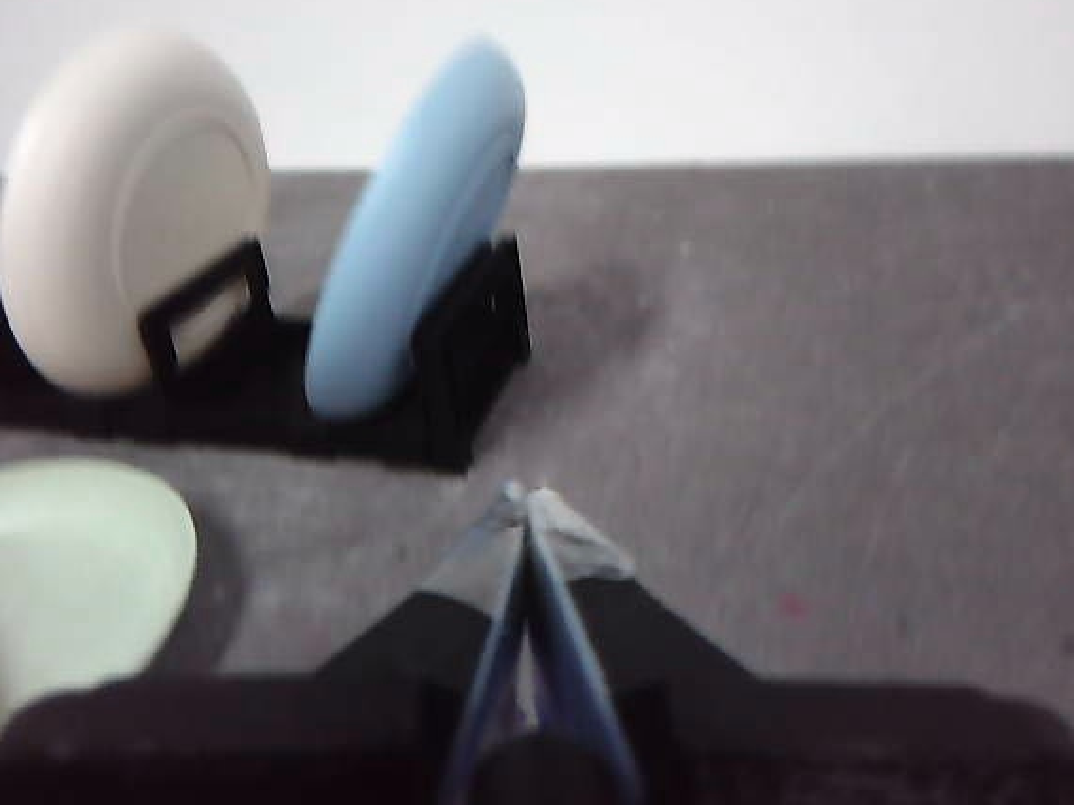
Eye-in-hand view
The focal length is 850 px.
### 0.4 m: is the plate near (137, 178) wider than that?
no

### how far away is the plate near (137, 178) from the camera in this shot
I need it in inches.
It's roughly 15.6 in from the lens.

